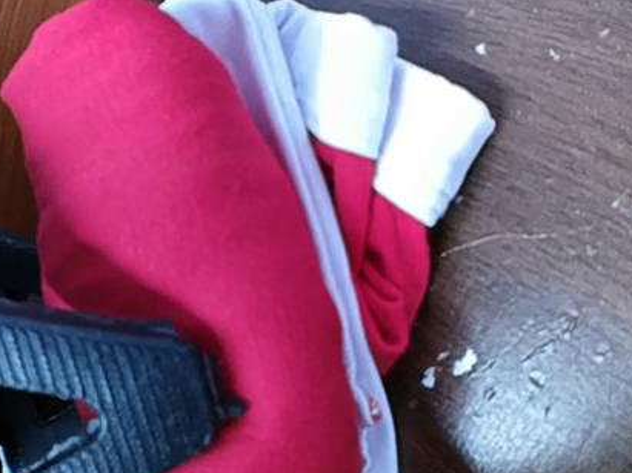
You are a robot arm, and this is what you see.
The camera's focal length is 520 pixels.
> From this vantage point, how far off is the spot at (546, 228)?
2.8 in.
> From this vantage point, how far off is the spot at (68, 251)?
2.8 in.
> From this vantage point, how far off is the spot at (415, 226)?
3.1 in.
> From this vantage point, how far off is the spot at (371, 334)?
3.2 in.
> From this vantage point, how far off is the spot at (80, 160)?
2.7 in.
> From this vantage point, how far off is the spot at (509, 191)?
3.0 in.
